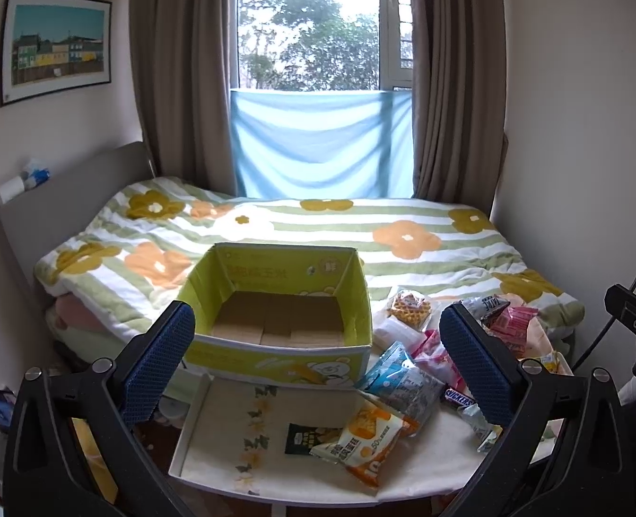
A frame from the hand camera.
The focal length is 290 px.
From this vantage point, how far off is the spot at pixel (451, 101)?
1. 0.728m 2. 1.249m
Answer:
2. 1.249m
From this vantage point, how far off is the spot at pixel (479, 3)?
1. 0.891m 2. 3.045m 3. 1.648m 4. 5.627m
Answer:
1. 0.891m
From this vantage point, how far off is the spot at pixel (289, 441)?
1. 0.181m 2. 0.090m 3. 0.733m 4. 0.364m
Answer:
4. 0.364m
From this vantage point, how far off is the spot at pixel (233, 449)?
1. 0.081m 2. 0.167m 3. 0.345m
Answer:
3. 0.345m
From this vantage point, how far off is the spot at pixel (123, 42)?
1. 0.520m 2. 0.263m 3. 1.029m
Answer:
3. 1.029m
From this vantage point, how far off is the spot at pixel (521, 153)?
1. 1.605m 2. 1.110m
Answer:
2. 1.110m
Roughly how far is the spot at pixel (238, 269) from the spot at pixel (521, 153) in the actual scene?
1. 0.852m 2. 1.379m
Answer:
2. 1.379m
What depth would a depth sensor at the camera report for the spot at pixel (238, 269)?
1. 0.608m 2. 1.807m 3. 0.353m 4. 1.048m
Answer:
1. 0.608m
